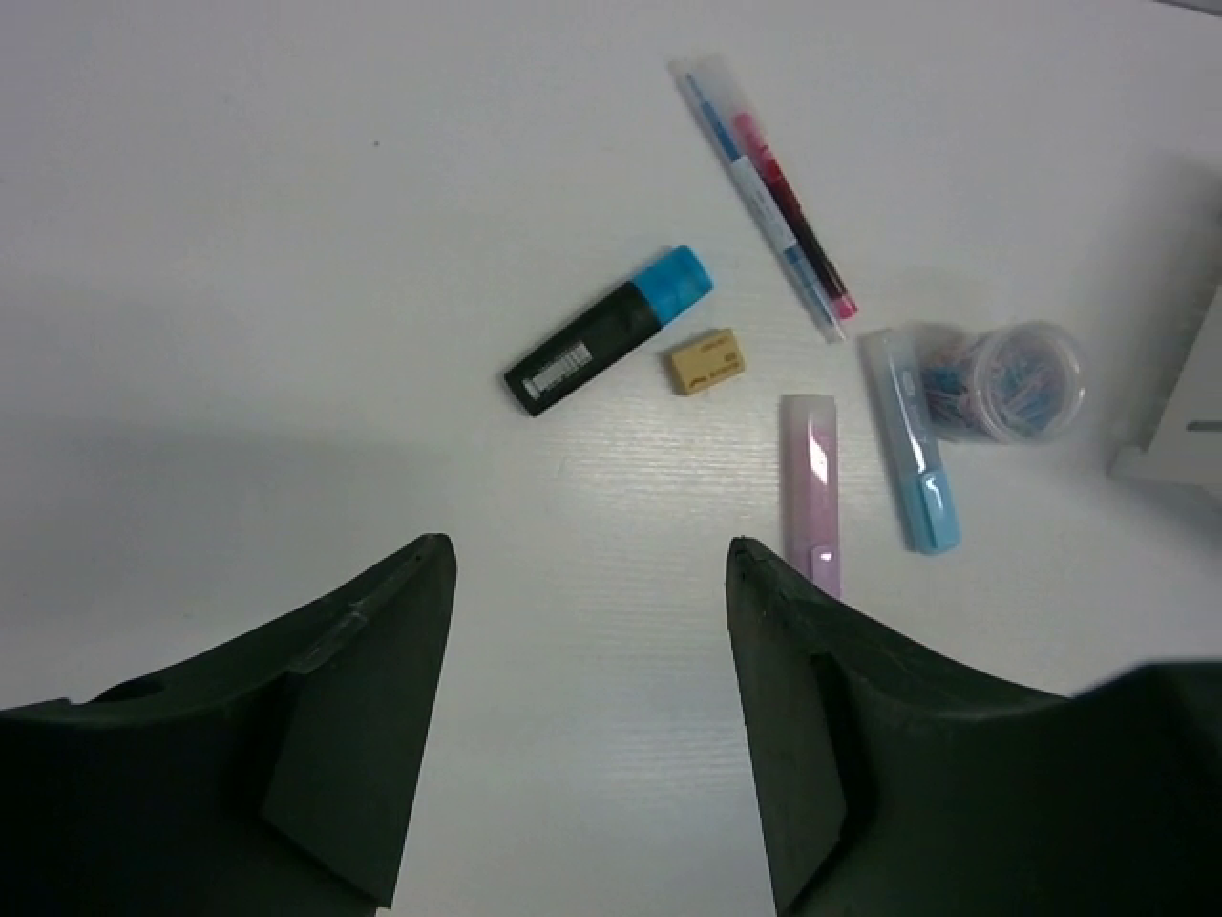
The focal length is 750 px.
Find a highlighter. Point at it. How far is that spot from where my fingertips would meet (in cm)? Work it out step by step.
Where the fingertips would meet: pixel (587, 550), depth ~ 14.9 cm
Highlighter: pixel (608, 331), depth ~ 33.8 cm
Ahead = object depth - fingertip depth = 33.8 - 14.9 = 18.9 cm
Right of the fingertips ~ 0.2 cm
Down from the fingertips ~ -7.8 cm
Straight-line distance = sqrt(ahead**2 + right**2 + down**2) = sqrt(18.9**2 + 0.2**2 + (-7.8)**2) = 20.4 cm
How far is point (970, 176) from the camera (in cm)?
38.9
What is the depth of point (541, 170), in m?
0.340
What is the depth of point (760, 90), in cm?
36.1
